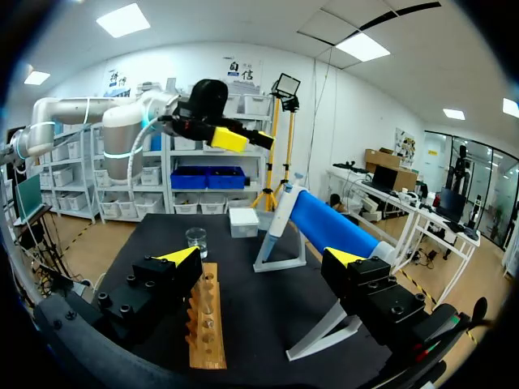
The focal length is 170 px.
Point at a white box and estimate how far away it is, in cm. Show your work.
Location: (244, 221)
Endpoints: (230, 222), (259, 222)
Span in pixels = 259 - 230 = 29 px
Real span ≈ 10.5 cm
Depth = focal length * real span / span in pixels = 170 * 10.5 / 29 = 61.6 cm
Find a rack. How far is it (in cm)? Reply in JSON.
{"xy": [207, 320], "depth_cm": 21.6}
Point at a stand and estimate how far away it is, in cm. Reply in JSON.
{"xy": [332, 228], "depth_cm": 23.7}
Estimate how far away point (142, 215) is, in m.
1.727
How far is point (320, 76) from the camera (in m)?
2.271
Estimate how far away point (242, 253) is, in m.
0.542
